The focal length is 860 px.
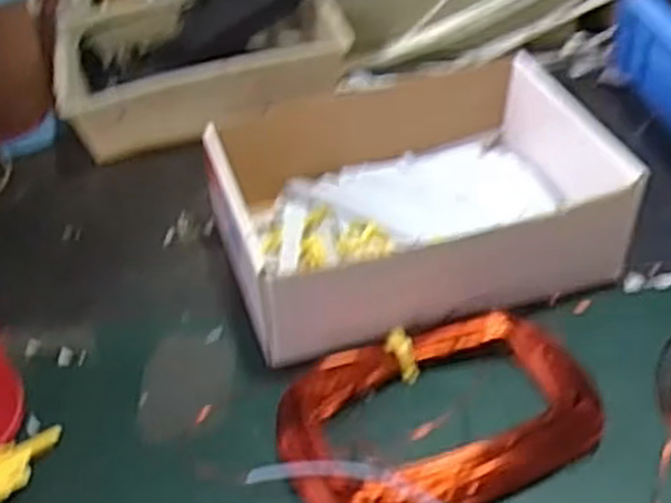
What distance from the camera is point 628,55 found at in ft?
2.503

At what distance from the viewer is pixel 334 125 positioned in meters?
0.665

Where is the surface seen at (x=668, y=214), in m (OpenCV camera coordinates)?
(0.230, -0.025, 0.642)

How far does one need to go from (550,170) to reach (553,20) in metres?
0.196

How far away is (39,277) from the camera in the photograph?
61.6cm

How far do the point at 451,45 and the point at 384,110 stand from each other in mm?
156

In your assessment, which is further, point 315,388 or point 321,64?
point 321,64

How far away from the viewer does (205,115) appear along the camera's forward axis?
2.286 ft

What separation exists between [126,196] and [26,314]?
0.529 feet

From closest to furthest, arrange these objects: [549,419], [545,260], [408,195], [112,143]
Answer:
[549,419]
[545,260]
[408,195]
[112,143]

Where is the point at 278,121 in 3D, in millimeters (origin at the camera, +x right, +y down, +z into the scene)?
(-46, -97, 647)

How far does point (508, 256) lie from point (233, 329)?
0.604ft

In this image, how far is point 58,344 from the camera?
0.560 meters

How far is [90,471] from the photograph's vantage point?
48.3cm

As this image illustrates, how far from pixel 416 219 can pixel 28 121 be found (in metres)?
0.371

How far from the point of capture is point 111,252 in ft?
2.128

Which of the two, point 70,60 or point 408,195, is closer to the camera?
point 408,195

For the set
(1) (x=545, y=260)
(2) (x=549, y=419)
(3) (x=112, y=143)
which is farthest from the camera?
(3) (x=112, y=143)

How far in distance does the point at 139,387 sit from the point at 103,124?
0.269 m

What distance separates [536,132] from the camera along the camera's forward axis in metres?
0.647

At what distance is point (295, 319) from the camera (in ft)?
1.754

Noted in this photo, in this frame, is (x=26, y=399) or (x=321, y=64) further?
(x=321, y=64)

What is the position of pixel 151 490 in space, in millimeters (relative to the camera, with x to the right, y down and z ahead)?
(-107, 138, 477)
